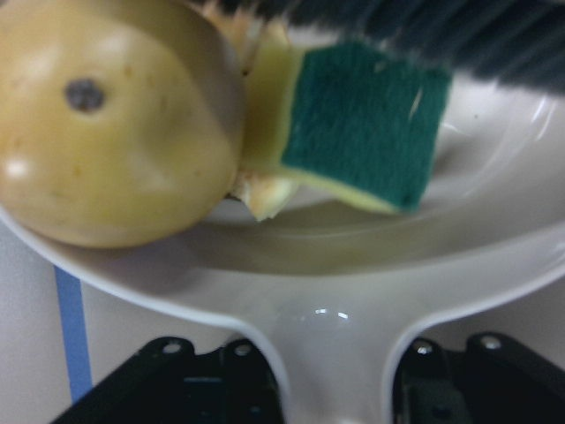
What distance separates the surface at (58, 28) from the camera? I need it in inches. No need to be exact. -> About 4 in.
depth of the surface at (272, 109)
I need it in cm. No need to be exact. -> About 12 cm.
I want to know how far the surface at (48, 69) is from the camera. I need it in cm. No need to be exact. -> About 9 cm.
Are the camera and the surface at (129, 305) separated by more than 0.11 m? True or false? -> True.
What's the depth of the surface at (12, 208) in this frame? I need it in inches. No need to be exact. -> About 4 in.
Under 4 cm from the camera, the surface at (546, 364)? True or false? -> False.
